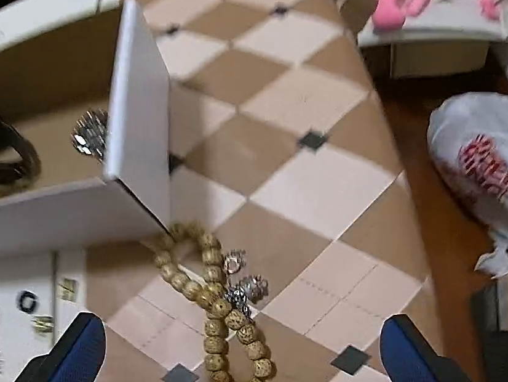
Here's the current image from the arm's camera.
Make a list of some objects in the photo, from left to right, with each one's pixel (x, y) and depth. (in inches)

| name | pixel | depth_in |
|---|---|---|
| black ring | [27, 300] | 8.0 |
| small gold square | [67, 286] | 8.0 |
| silver metal jewelry | [88, 137] | 9.1 |
| silver metal jewelry | [234, 261] | 7.6 |
| silver metal jewelry | [248, 291] | 7.2 |

